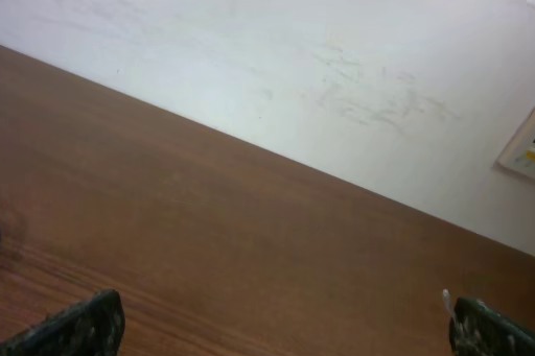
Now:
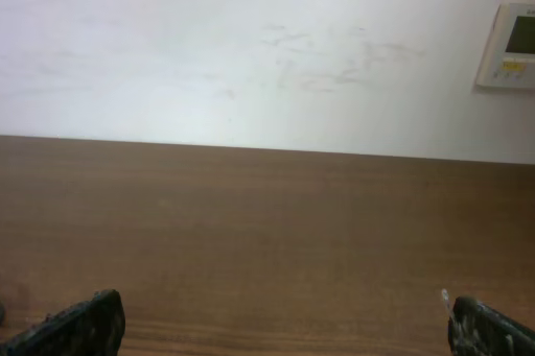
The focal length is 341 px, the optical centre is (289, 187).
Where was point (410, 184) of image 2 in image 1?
[410, 234]
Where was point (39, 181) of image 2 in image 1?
[60, 115]
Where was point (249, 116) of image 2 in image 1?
[278, 121]
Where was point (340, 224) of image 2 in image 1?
[339, 253]
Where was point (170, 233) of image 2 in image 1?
[178, 210]
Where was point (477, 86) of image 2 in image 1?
[497, 164]
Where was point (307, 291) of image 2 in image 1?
[297, 309]
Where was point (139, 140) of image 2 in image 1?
[165, 108]
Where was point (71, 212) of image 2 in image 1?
[85, 157]
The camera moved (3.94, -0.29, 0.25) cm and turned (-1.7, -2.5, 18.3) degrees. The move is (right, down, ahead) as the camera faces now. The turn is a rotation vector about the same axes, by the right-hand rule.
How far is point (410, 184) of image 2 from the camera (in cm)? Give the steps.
Match in image 1: (410, 234)
Lens distortion: small
With the camera's turn undone = (410, 234) rotated by (1.7, 2.5, -18.3) degrees = (434, 181)
Parallax in x = 434 - 410 = 24 px
Pixels from centre = 434 - 289 = 145 px
Depth = (focal length × move right - pixels from centre × move ahead) / parallax = (341 × 3.94 - 145 × 0.25) / 24 = (1343.54 - 36.25) / 24 = 1307.29 / 24 = 54.5 cm
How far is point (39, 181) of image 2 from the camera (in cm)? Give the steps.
Match in image 1: (60, 115)
Lens distortion: small
With the camera's turn undone = (60, 115) rotated by (1.7, 2.5, -18.3) degrees = (68, 178)
Parallax in x = 68 - 39 = 29 px
Pixels from centre = 68 - 289 = -221 px
Depth = (focal length × move right - pixels from centre × move ahead) / parallax = (341 × 3.94 - (-221) × 0.25) / 29 = (1343.54 - (-55.25)) / 29 = 1398.79 / 29 = 48.2 cm
